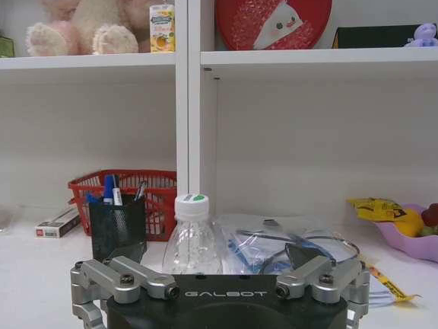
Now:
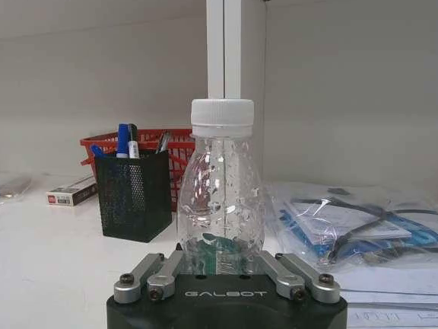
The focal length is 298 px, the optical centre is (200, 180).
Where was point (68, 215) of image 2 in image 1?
[55, 247]
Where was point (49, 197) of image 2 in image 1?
[37, 231]
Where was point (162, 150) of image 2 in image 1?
[139, 196]
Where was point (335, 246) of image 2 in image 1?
[263, 266]
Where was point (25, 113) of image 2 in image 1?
[4, 151]
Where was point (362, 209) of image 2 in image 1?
[282, 239]
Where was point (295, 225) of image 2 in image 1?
[238, 252]
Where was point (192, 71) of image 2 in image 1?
[159, 124]
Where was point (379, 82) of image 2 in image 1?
[299, 140]
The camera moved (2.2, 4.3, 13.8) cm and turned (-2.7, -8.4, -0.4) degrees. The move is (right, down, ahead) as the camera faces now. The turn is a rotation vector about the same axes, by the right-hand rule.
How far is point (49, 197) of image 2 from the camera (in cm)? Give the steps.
In image 1: (37, 231)
Lens distortion: small
With the camera's turn undone = (37, 231) rotated by (2.7, 8.4, 0.4) degrees = (90, 213)
Parallax in x = 90 − 49 = 41 px
Pixels from centre = 90 − 200 = -110 px
Depth = (focal length × move right − pixels from centre × move ahead) ÷ parallax = (298 × 2.2 − (-110) × 13.8) ÷ 41 = (655.6 − (-1518)) ÷ 41 = 2173.6 ÷ 41 = 53.0 cm
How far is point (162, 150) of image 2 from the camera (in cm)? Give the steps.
In image 1: (139, 196)
Lens distortion: small
With the camera's turn undone = (139, 196) rotated by (2.7, 8.4, 0.4) degrees = (184, 181)
Parallax in y = 181 − 150 = 31 px
Pixels from centre = 181 − 180 = 1 px
Depth = (focal length × move down − pixels from centre × move ahead) ÷ parallax = (298 × 4.3 − 1 × 13.8) ÷ 31 = (1281.4 − 13.8) ÷ 31 = 1267.6 ÷ 31 = 40.9 cm
